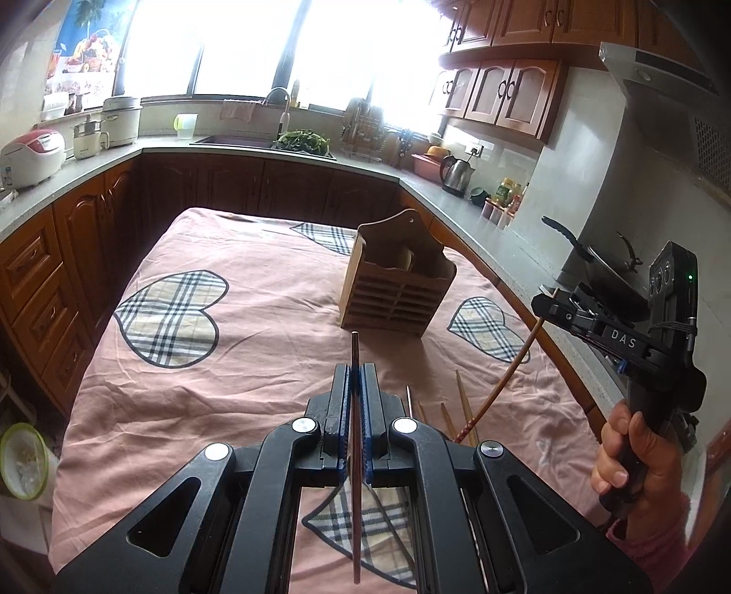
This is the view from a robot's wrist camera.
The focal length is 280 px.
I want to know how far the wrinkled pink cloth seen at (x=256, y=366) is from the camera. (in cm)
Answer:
32.9 centimetres
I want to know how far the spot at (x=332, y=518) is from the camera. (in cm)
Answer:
20.8 centimetres
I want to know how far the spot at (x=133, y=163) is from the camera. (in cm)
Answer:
98.0 centimetres
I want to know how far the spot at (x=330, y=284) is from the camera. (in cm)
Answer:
51.4 centimetres
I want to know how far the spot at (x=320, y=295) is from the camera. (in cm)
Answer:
48.0 centimetres
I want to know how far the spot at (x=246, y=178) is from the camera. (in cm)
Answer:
128.2 centimetres
